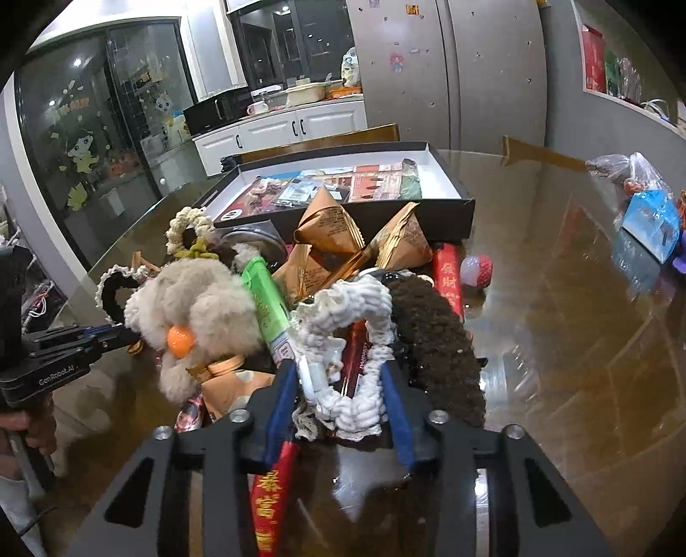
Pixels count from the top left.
**Question:** Camera distance of the spot at (212, 98)? Answer in centimeters. Digits only.
**Answer:** 129.1

**Question:** Find the distance between the white chunky-knit scrunchie seen at (355, 338) and the camera. Answer in centimeters. Digits only.
**Answer:** 13.3

**Question:** Report the point-to-point distance between the white chunky-knit scrunchie seen at (355, 338) and the dark brown fuzzy scrunchie seen at (433, 338). Answer in centimeters. Digits only.
**Answer:** 4.0

